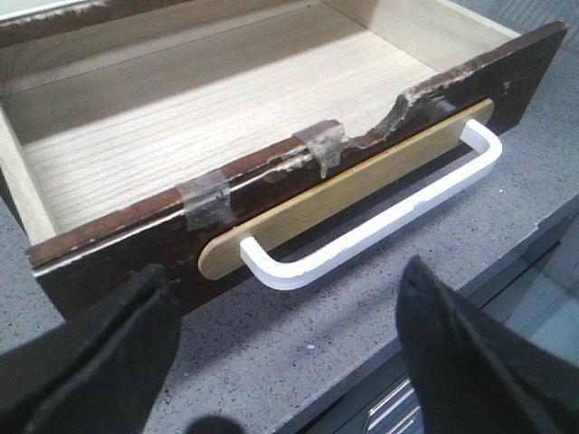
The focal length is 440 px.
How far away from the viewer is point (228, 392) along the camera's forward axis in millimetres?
301

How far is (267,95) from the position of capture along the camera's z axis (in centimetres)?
33.8

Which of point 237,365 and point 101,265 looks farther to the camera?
point 237,365

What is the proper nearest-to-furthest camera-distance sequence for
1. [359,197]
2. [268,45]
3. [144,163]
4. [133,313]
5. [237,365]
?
[133,313], [359,197], [144,163], [237,365], [268,45]

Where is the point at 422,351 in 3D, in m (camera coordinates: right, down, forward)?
(0.029, 0.034, 0.097)

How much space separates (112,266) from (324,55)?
27.2 cm

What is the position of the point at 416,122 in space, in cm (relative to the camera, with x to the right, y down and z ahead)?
(6.6, -3.9, 23.1)

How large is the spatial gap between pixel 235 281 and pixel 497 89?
7.43 inches

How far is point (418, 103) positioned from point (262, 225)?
0.325ft

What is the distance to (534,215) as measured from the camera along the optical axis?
405mm

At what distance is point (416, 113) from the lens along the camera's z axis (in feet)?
0.74

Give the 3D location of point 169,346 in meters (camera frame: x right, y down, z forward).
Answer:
(-0.028, 0.035, 0.103)

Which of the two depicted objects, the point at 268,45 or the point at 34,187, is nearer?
the point at 34,187

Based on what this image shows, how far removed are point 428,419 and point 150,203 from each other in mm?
119

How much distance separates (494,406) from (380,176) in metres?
0.17

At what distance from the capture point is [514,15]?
67.8cm

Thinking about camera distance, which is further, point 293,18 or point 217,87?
point 293,18

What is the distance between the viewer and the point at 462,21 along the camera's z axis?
323mm

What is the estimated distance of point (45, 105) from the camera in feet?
1.05

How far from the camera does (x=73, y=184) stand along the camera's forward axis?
27.0 centimetres

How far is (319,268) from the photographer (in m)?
0.20

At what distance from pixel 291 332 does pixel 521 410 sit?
27.7cm

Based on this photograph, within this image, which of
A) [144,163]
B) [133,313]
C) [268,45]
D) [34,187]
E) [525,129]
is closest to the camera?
[133,313]
